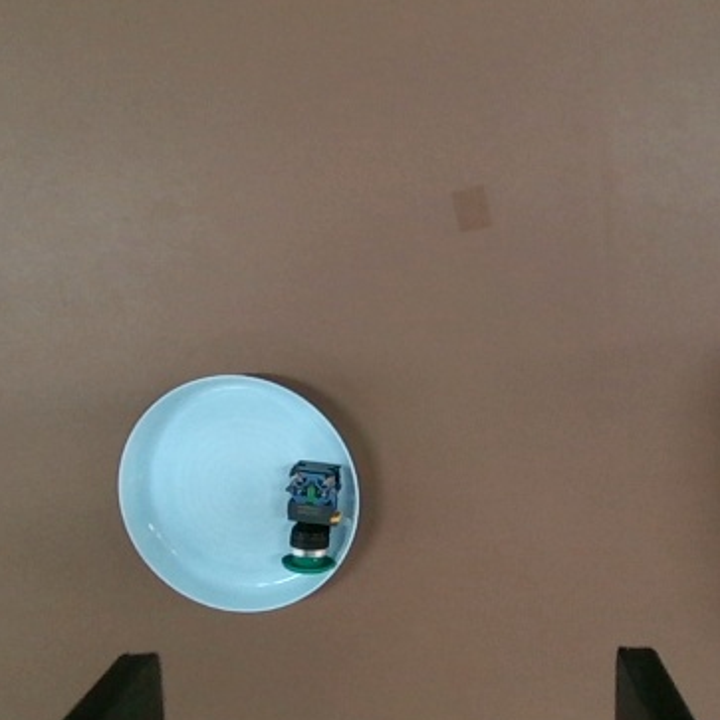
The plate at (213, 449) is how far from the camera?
about 58.5 centimetres

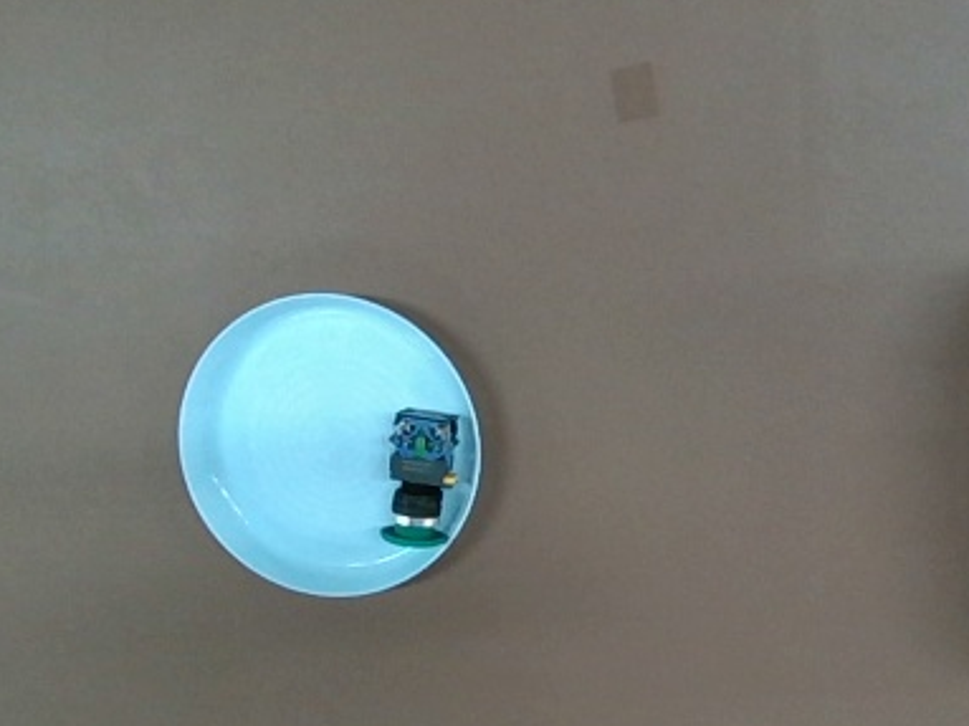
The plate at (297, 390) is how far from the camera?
about 59.4 centimetres

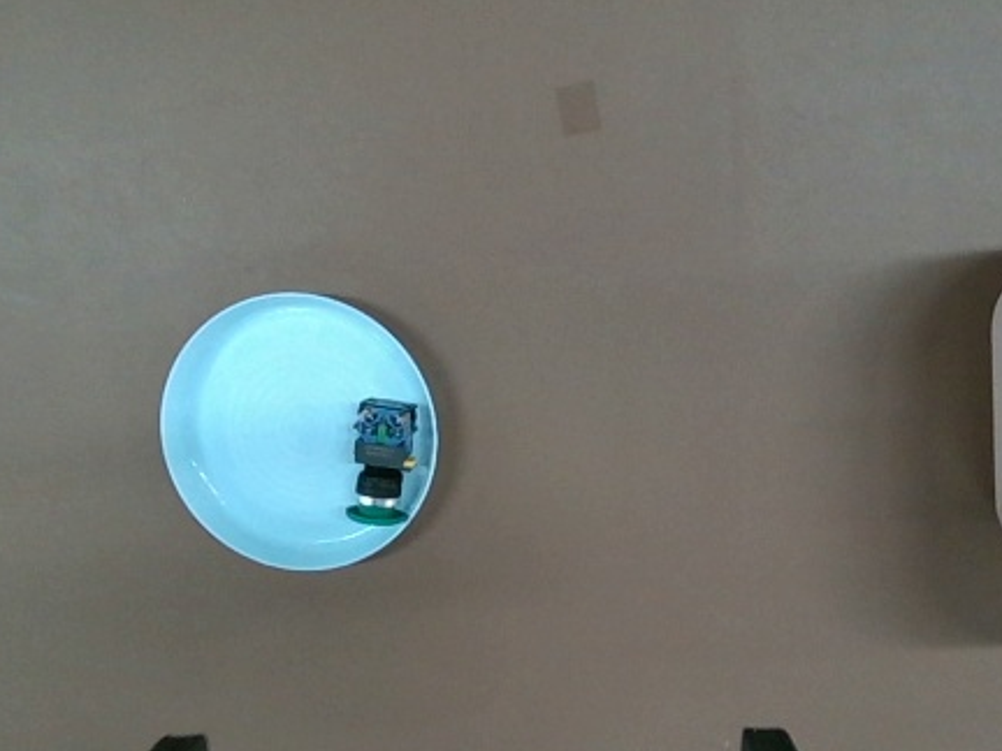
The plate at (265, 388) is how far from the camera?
about 59.5 centimetres

